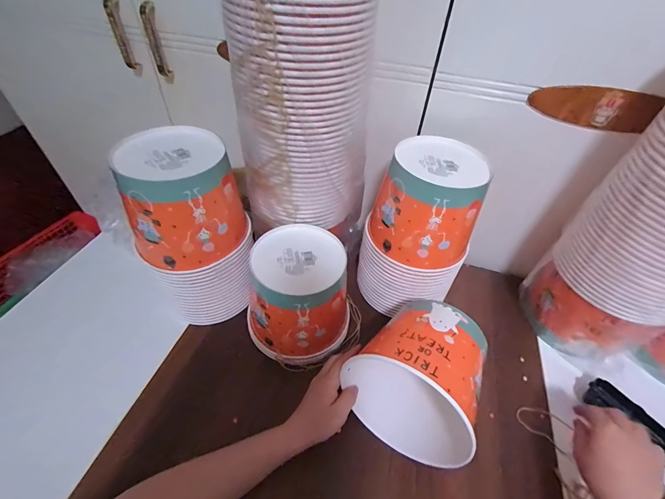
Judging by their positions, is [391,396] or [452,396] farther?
[391,396]

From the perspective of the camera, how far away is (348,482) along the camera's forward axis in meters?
0.392

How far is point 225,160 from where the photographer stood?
40.9 cm

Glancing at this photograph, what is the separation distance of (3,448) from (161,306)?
1.228ft

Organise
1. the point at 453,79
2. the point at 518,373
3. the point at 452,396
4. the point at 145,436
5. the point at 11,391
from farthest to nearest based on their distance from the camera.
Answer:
the point at 11,391 → the point at 518,373 → the point at 453,79 → the point at 145,436 → the point at 452,396

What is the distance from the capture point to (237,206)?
0.444 metres

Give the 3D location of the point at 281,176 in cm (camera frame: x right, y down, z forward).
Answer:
(-6.8, -9.8, 43.6)

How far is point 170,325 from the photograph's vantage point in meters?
0.743

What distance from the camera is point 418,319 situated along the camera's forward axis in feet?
1.331

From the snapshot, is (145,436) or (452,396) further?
(145,436)

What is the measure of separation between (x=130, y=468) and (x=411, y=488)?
33.6cm

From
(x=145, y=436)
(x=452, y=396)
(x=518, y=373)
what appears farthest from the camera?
(x=518, y=373)

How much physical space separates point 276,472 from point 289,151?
385mm

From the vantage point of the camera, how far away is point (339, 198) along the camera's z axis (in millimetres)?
484

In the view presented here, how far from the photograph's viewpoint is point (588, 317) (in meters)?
0.465

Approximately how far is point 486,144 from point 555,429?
446 mm

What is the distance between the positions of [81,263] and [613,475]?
80.8 cm

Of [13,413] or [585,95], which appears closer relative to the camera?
[585,95]

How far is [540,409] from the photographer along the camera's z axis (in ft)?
1.547

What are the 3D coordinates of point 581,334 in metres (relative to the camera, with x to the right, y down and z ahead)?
(0.374, 0.127, 0.490)

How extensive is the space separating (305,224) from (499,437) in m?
0.396

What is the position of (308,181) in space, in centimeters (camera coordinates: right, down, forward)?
(-3.3, -9.2, 44.0)

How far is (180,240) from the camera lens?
0.394 meters
